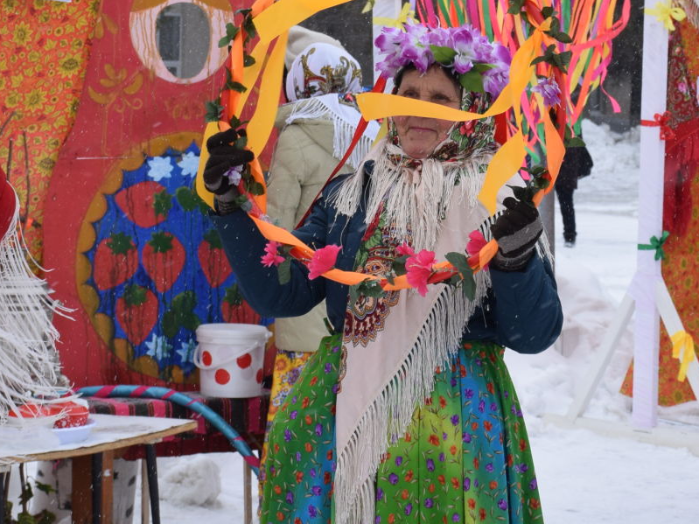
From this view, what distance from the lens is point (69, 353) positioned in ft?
19.1

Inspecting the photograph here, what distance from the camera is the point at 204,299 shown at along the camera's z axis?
19.4 feet

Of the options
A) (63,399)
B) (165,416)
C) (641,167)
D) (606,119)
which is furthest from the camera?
(606,119)

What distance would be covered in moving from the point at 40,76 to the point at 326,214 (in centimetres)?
270

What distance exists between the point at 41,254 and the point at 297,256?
2900mm

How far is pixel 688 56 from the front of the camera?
25.4 feet

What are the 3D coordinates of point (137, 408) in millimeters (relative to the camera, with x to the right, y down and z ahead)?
(-740, 513, 5538)

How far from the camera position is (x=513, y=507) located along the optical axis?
10.0 ft

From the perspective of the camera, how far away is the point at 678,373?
26.8 ft

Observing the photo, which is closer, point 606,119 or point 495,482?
point 495,482

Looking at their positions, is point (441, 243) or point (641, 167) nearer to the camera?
point (441, 243)

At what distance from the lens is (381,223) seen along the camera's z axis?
10.2 ft

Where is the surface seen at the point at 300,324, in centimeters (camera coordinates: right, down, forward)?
(-16, 21, 524)

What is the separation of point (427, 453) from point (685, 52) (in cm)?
514

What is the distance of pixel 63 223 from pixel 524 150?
10.00 ft

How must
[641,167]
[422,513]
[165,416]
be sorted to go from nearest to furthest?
1. [422,513]
2. [165,416]
3. [641,167]

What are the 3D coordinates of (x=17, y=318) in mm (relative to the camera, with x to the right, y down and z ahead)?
(-739, 124, 3520)

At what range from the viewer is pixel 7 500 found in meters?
5.06

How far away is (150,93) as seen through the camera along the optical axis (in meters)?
5.84

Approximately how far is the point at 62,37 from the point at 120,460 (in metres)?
1.58

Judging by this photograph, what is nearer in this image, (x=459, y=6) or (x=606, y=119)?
(x=459, y=6)

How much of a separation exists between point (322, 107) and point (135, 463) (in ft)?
5.56

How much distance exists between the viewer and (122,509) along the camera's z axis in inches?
232
